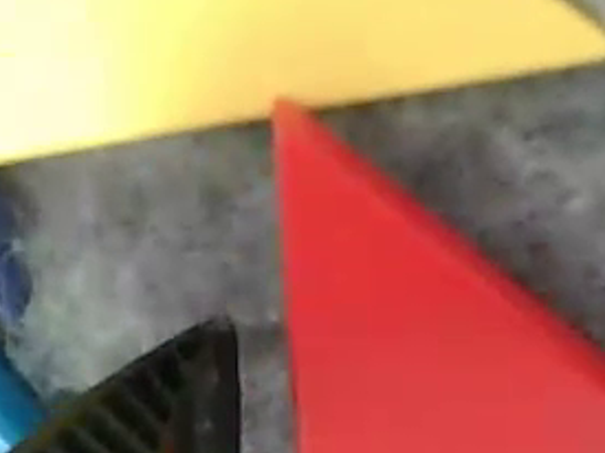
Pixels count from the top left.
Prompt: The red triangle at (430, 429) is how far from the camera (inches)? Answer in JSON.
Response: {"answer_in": 5.0}

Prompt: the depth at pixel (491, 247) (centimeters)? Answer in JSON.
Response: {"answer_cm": 12.6}

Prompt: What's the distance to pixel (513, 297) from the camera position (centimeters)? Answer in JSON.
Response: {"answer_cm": 12.1}

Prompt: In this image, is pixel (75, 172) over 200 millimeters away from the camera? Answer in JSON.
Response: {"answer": false}

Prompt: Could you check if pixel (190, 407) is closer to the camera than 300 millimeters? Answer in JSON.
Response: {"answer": true}

